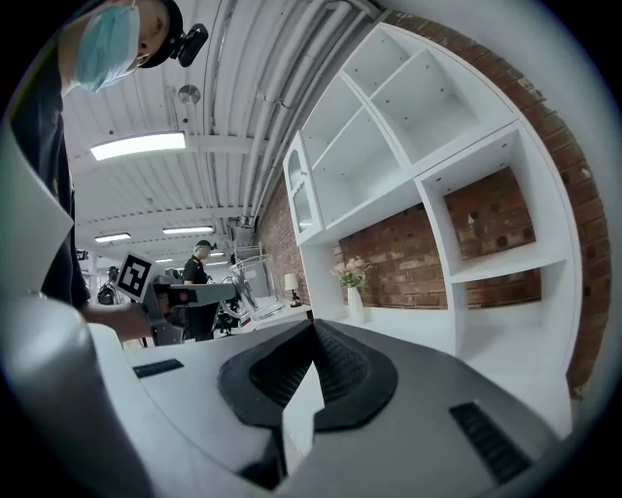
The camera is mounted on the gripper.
Checking: how far is the spot seen at (255, 285) from my camera right now? Use m.
about 0.2 m
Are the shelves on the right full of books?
No, there are no books on those shelves.
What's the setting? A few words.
Indoor workspace with brick walls
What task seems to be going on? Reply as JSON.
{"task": "operating or demonstrating with a hand-held gripper near a white shelf unit"}
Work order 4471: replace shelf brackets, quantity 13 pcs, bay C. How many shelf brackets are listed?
The work order lists 13 pcs of shelf brackets.
